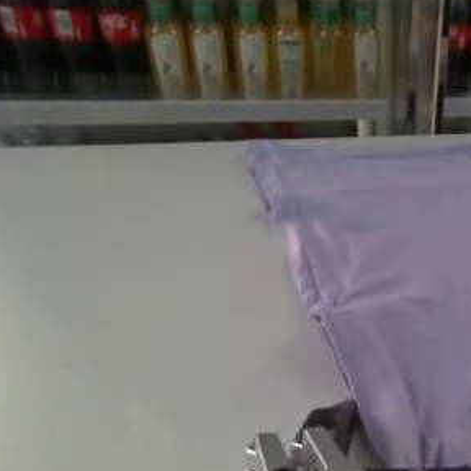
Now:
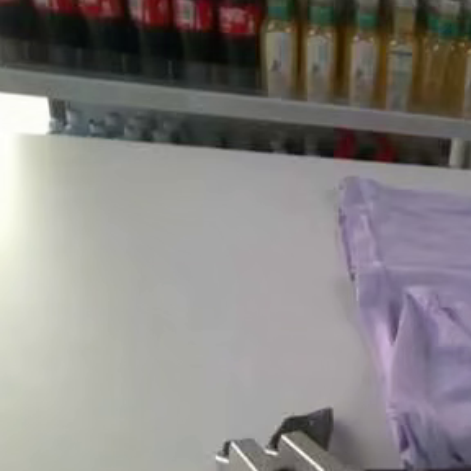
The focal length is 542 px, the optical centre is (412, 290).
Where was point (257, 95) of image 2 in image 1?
[152, 99]
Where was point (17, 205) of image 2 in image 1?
out of view
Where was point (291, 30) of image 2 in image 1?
[177, 31]
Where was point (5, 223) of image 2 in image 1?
out of view
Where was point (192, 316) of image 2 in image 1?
[95, 282]
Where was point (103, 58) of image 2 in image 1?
out of view
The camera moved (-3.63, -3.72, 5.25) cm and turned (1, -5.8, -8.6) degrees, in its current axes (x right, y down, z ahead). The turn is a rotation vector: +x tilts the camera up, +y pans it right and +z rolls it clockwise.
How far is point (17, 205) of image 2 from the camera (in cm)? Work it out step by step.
Same point in image 1: out of view, so can't triangulate
Depth: about 34.5 cm
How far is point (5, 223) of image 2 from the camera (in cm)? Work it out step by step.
Same point in image 1: out of view, so can't triangulate
Depth: about 32.4 cm
